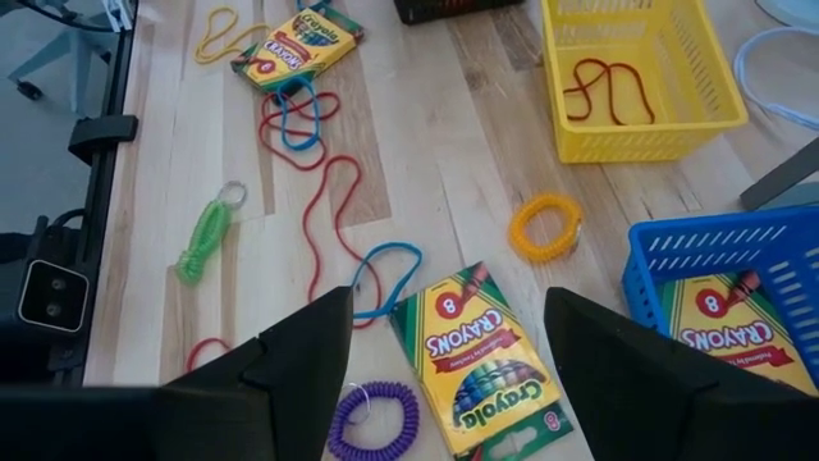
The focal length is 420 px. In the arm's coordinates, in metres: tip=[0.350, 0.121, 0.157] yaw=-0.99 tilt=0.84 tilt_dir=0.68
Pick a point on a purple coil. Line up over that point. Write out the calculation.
Purple coil: pixel (381, 389)
Spot straight below the gripper: (456, 384)
Error right in the picture ~ -0.046 m
Error up in the picture ~ -0.002 m
Picture right, in the arm's axes = (cos(yaw), sin(yaw)) = (cos(-0.99), sin(-0.99)) = (0.549, -0.836)
Picture up, in the arm's axes = (-sin(yaw), cos(yaw)) = (0.836, 0.549)
Move = error right * picture right + error up * picture up = -0.046 * (0.549, -0.836) + (-0.002) * (0.836, 0.549) = (-0.027, 0.037) m
Goal = tip + move = (0.350, 0.121) + (-0.027, 0.037) = (0.323, 0.158) m
Length of the move = sqrt((-0.027)**2 + 0.037**2) = 0.046 m
Already lined up (within 0.02 m)? 0.046 >= 0.02, so no
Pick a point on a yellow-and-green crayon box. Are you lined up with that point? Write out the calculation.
Yellow-and-green crayon box: pixel (488, 383)
Spot straight below the gripper: (456, 384)
Error right in the picture ~ 0.019 m
Error up in the picture ~ 0.000 m
Picture right, in the arm's axes = (cos(yaw), sin(yaw)) = (cos(-0.99), sin(-0.99)) = (0.549, -0.836)
Picture up, in the arm's axes = (-sin(yaw), cos(yaw)) = (0.836, 0.549)
Move = error right * picture right + error up * picture up = 0.019 * (0.549, -0.836) + 0.000 * (0.836, 0.549) = (0.010, -0.016) m
Goal = tip + move = (0.350, 0.121) + (0.010, -0.016) = (0.360, 0.105) m
Length of the move = sqrt(0.010**2 + (-0.016)**2) = 0.019 m
Lined up (within 0.02 m)? 0.019 < 0.02, so yes
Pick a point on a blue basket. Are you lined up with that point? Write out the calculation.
Blue basket: pixel (763, 241)
Spot straight below the gripper: (456, 384)
Error right in the picture ~ 0.186 m
Error up in the picture ~ 0.073 m
Picture right, in the arm's axes = (cos(yaw), sin(yaw)) = (cos(-0.99), sin(-0.99)) = (0.549, -0.836)
Picture up, in the arm's axes = (-sin(yaw), cos(yaw)) = (0.836, 0.549)
Move = error right * picture right + error up * picture up = 0.186 * (0.549, -0.836) + 0.073 * (0.836, 0.549) = (0.163, -0.115) m
Goal = tip + move = (0.350, 0.121) + (0.163, -0.115) = (0.513, 0.006) m
Length of the move = sqrt(0.163**2 + (-0.115)**2) = 0.199 m
Lined up (within 0.02 m)? 0.199 >= 0.02, so no
